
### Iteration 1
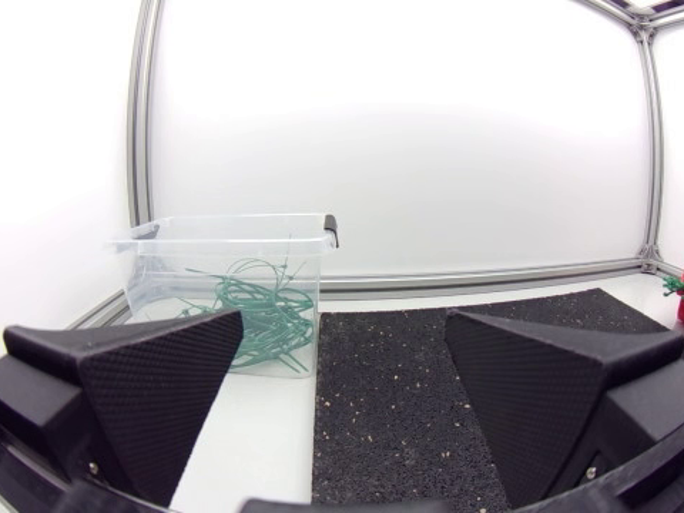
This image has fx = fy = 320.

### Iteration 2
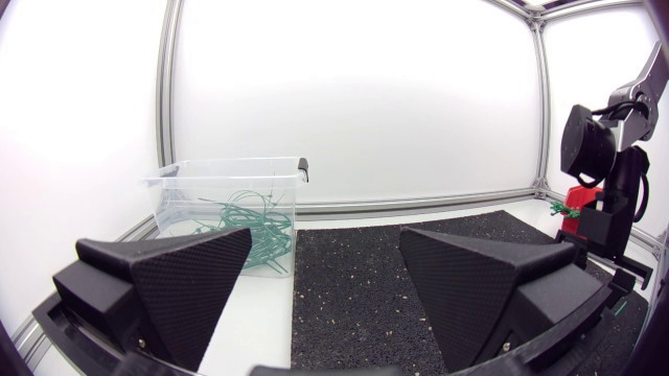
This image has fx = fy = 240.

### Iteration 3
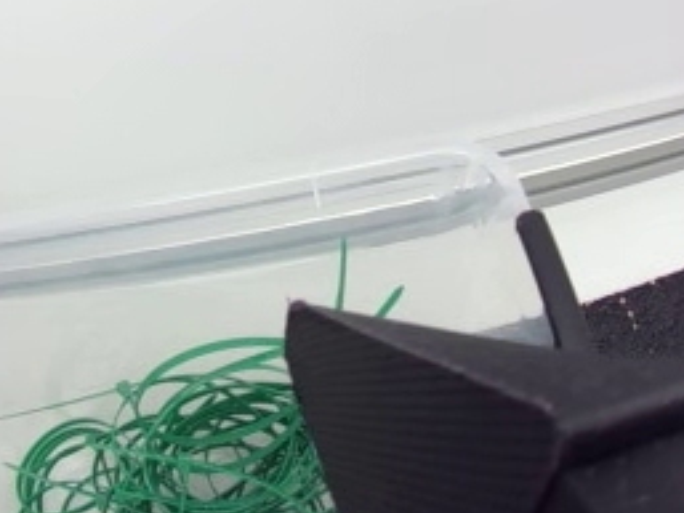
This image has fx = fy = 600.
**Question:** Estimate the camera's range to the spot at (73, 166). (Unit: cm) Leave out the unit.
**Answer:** 35.5

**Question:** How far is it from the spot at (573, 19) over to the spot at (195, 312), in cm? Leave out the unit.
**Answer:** 30.7

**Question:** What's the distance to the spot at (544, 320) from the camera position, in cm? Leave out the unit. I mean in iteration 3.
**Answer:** 17.7

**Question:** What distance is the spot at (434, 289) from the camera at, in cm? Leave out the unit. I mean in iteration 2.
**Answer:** 7.0

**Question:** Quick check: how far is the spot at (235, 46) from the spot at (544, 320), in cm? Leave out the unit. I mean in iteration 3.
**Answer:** 22.3

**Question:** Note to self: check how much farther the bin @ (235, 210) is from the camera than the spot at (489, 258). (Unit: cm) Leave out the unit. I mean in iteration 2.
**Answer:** 27.4

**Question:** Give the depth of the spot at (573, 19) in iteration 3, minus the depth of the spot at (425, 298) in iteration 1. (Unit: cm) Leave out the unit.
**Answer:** -26.5

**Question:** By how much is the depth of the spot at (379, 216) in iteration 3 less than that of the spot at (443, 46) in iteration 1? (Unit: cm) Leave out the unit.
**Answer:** 14.3

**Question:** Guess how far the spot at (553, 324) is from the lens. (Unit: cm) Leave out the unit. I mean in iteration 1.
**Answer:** 42.9

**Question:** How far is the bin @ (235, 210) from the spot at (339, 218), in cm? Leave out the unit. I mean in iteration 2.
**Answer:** 33.9

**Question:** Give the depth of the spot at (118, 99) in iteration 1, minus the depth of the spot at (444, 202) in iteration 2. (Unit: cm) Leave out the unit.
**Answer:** -17.8

